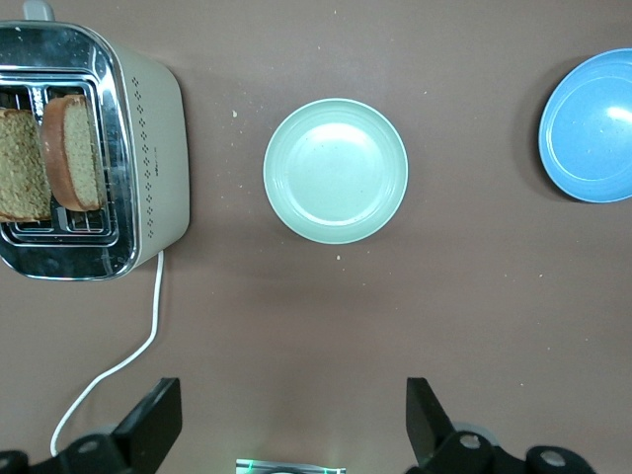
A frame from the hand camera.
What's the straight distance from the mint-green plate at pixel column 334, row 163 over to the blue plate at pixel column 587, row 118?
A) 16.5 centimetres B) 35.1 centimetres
B
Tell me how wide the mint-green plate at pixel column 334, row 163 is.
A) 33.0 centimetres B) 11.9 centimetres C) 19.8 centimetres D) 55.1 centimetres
C
